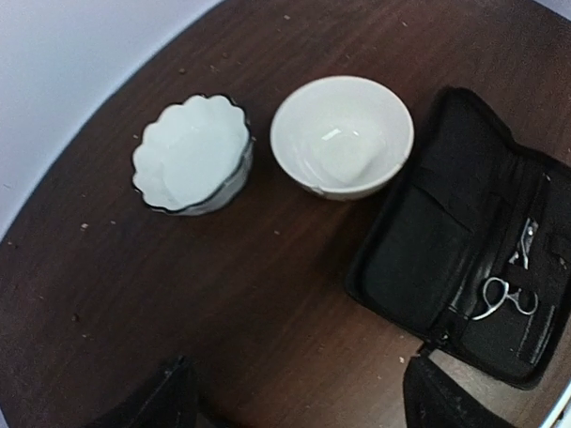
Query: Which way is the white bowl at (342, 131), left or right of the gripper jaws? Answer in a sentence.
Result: Relative to my fingers, the white bowl at (342, 131) is on my right.
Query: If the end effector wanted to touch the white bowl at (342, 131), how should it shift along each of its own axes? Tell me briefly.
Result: It's 4.0 centimetres right, 3.5 centimetres up and 24.1 centimetres forward.
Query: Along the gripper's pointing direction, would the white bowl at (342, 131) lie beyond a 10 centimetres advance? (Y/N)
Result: Y.
